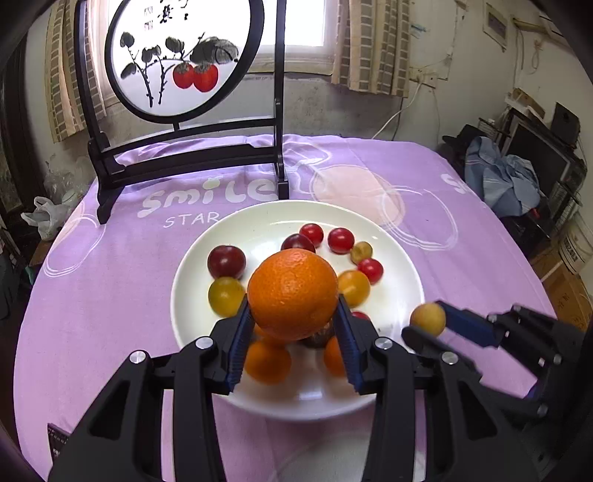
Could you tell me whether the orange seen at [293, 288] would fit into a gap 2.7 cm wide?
no
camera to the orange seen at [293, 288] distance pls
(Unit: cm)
approx. 9.0 cm
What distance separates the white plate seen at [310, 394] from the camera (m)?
approx. 0.160 m
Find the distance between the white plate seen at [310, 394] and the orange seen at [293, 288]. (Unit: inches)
approx. 5.1 in
